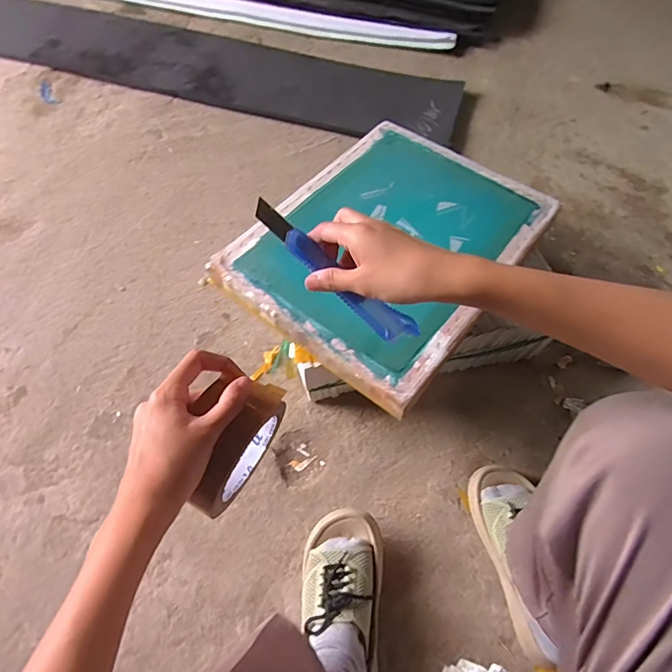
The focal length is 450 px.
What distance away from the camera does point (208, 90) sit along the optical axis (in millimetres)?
1112

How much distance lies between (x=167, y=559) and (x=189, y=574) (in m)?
0.038

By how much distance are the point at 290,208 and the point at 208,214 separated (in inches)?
11.16

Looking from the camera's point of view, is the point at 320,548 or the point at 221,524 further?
the point at 221,524

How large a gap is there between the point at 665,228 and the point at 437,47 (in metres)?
0.775

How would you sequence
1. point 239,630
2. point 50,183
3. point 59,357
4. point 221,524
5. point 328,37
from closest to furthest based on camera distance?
point 239,630, point 221,524, point 59,357, point 50,183, point 328,37

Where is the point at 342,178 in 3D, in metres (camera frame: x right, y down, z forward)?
(0.011, -0.258, 0.731)

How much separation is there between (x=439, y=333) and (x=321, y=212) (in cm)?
28.1

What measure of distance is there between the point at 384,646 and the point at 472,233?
0.584 metres

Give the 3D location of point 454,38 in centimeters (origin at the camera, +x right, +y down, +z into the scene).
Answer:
(32.6, -82.1, 123.1)

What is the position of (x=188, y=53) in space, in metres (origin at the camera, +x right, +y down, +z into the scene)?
(-0.385, -0.738, 1.167)

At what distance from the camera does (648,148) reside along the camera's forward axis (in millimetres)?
1049

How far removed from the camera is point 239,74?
118.2 cm

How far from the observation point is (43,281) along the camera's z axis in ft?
2.732

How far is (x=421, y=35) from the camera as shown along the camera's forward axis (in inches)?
49.78

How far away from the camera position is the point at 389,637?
1.906ft

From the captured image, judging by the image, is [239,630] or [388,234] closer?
[388,234]

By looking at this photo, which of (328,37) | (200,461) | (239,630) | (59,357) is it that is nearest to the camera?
(200,461)

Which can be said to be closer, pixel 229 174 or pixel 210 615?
pixel 210 615

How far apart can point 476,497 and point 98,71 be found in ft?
4.322

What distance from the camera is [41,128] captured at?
1.033 metres

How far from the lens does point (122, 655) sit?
567mm

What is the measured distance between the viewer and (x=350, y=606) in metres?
0.520
